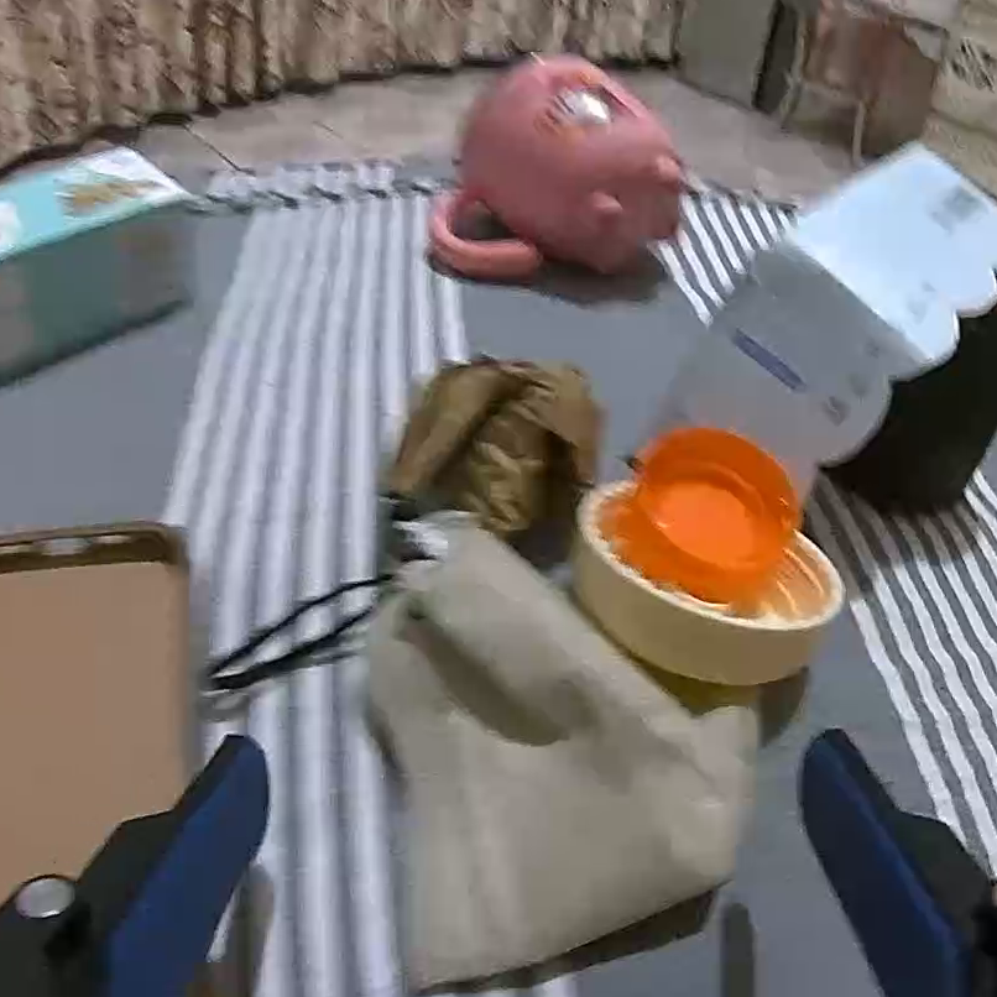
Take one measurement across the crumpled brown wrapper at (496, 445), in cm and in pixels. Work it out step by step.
Actual span: about 4.4 cm
Endpoints: (409, 416), (593, 478)
Apparent span = sqrt((593 - 409)^2 + (478 - 416)^2) = 194 px
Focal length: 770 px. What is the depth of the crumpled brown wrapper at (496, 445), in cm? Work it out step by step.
Distance = focal length * actual span / apparent span = 770 * 4.4 / 194 = 17.5 cm
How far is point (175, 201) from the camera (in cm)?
22.8
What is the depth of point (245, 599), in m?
0.170
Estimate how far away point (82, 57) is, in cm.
145.3
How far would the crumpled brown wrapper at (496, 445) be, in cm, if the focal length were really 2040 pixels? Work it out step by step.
Distance = focal length * actual span / apparent span = 2040 * 4.4 / 194 = 46.3 cm
